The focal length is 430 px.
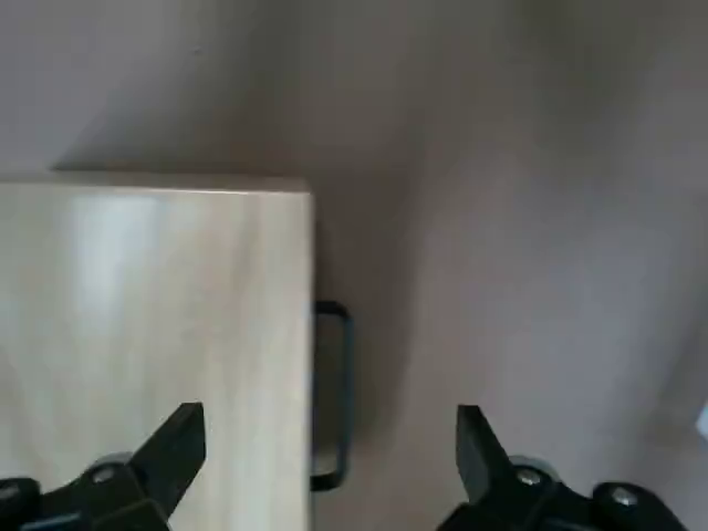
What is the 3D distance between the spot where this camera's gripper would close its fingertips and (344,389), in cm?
36.3

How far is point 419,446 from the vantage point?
1.770ft

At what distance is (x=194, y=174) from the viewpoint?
0.430 m

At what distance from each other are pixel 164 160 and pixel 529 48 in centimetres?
38.8

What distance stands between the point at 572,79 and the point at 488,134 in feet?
0.346

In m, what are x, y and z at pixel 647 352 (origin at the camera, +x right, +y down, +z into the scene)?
(0.372, 0.103, 0.542)

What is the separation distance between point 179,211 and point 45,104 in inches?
11.18

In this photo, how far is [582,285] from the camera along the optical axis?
509 millimetres

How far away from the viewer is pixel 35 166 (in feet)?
1.355

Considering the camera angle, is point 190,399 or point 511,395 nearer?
point 190,399

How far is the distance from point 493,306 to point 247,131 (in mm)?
334

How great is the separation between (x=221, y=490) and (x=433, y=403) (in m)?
0.307

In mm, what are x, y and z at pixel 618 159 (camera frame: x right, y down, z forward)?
(294, -125, 476)

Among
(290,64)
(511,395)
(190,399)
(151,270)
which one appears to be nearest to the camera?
(151,270)

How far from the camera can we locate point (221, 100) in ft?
1.370

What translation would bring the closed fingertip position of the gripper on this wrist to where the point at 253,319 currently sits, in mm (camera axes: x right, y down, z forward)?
(-52, -22, 99)

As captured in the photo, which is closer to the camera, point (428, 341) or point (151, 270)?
point (151, 270)

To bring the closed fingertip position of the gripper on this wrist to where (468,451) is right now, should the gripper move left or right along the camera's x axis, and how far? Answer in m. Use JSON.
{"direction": "right", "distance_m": 0.041}

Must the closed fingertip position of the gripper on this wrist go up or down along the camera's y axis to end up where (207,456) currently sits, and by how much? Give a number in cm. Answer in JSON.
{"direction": "down", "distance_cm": 6.8}

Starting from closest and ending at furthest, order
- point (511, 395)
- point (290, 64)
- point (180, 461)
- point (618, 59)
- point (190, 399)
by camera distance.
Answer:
point (180, 461)
point (190, 399)
point (290, 64)
point (618, 59)
point (511, 395)

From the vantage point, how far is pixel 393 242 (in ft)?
1.546

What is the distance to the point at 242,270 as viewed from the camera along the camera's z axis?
0.248m

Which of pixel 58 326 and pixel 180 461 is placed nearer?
pixel 180 461

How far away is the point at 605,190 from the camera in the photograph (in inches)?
19.01

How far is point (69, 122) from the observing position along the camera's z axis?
0.407 m

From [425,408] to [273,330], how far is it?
329mm

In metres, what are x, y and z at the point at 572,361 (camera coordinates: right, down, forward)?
(0.271, 0.112, 0.533)
